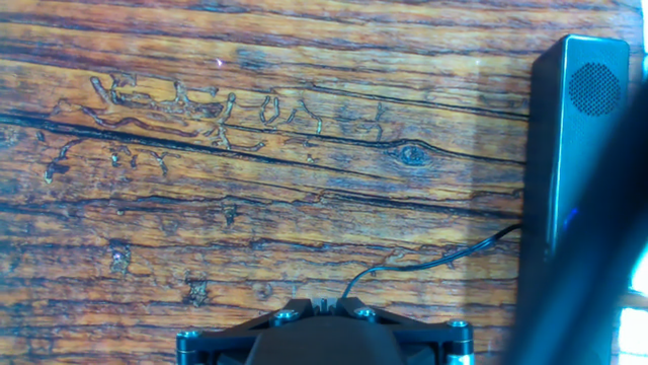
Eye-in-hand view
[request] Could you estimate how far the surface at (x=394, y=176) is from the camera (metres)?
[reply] 0.430 m
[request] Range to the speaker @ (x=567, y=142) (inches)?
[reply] 14.7 in
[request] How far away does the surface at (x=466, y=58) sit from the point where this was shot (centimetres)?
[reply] 43.3 cm
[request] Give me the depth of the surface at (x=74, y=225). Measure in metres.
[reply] 0.428 m
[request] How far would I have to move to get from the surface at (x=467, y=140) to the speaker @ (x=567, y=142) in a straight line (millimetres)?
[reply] 86 mm
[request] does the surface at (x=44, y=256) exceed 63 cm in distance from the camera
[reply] no
